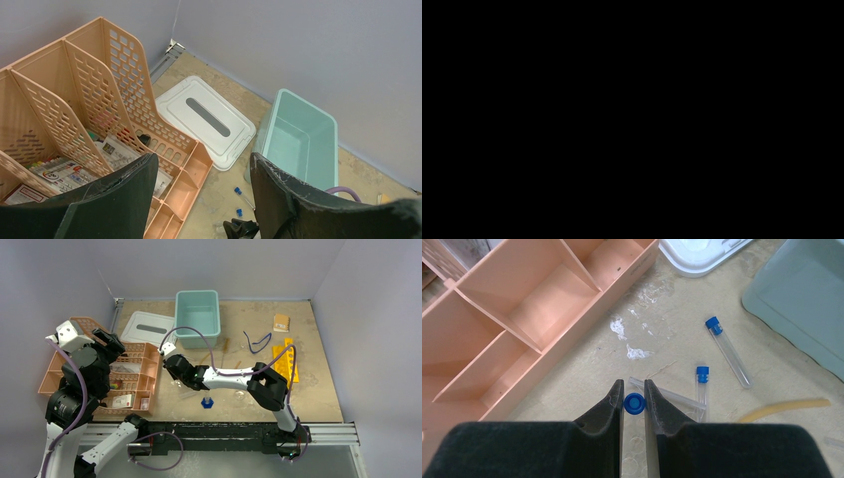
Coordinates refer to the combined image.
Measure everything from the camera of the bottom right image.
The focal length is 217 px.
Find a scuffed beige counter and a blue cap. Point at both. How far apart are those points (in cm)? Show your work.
Scuffed beige counter: at (661, 328), depth ≈ 24.0 cm
Blue cap: at (634, 404), depth ≈ 12.3 cm
Offset across the image ≈ 6.7 cm
Depth offset = 24.0 − 12.3 = 11.7 cm
Total distance = √(offset across the image² + depth offset²) = √(6.7² + 11.7²) = 13.5 cm
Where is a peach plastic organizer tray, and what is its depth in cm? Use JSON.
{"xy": [521, 313], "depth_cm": 21.0}
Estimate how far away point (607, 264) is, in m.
0.245
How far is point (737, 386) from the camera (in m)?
0.234
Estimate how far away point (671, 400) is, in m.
0.230
